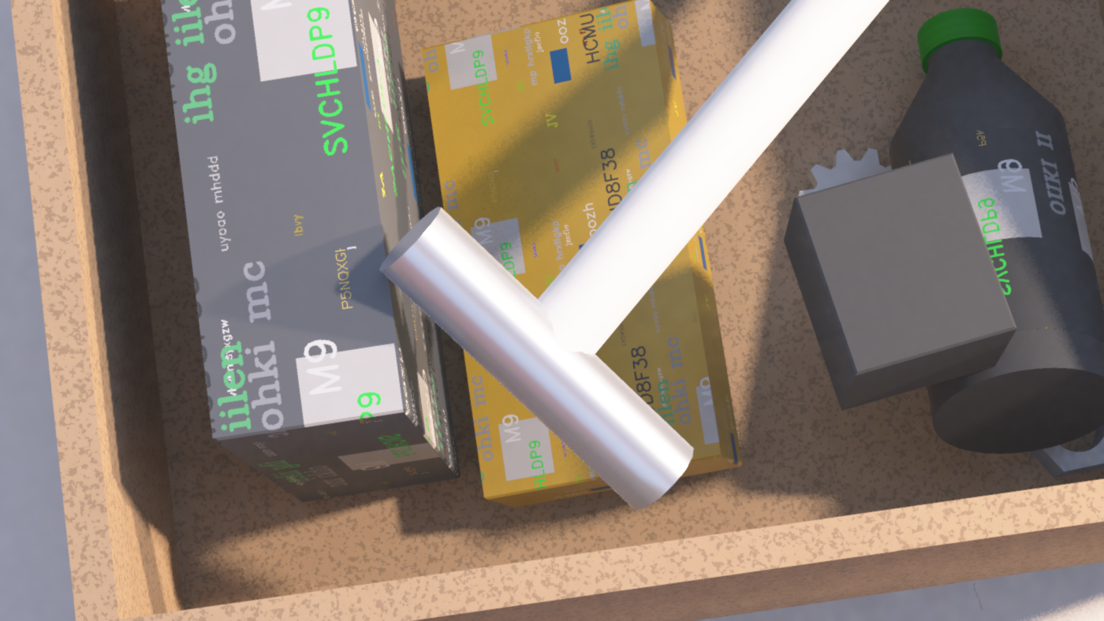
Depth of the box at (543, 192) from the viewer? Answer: 89.5 cm
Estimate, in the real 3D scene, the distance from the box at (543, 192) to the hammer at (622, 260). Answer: 13.1 cm
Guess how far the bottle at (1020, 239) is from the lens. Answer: 85.5 cm
